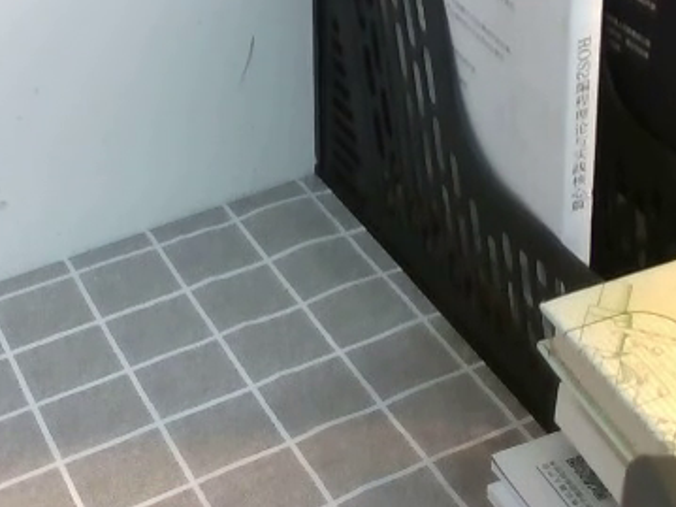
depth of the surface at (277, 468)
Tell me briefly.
Estimated at 534 millimetres.
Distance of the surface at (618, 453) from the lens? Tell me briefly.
I'd estimate 422 millimetres.
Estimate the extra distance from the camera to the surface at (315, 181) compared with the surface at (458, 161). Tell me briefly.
171 millimetres behind.
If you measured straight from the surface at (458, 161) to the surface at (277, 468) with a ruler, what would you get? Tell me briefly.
Straight line: 167 millimetres.
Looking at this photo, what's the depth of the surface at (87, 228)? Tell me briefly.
The depth is 647 millimetres.
